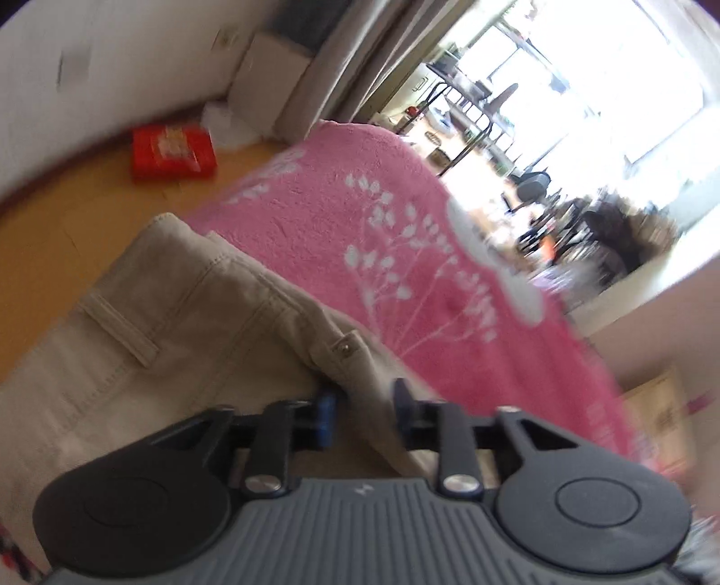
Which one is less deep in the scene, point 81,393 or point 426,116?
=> Going with point 81,393.
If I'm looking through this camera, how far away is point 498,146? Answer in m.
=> Somewhere near 2.46m.
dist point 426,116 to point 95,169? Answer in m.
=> 2.18m
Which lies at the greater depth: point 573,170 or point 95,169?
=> It would be point 573,170.
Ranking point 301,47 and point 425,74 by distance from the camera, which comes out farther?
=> Point 425,74, I'd say.
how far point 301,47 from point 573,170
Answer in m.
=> Around 2.42m.
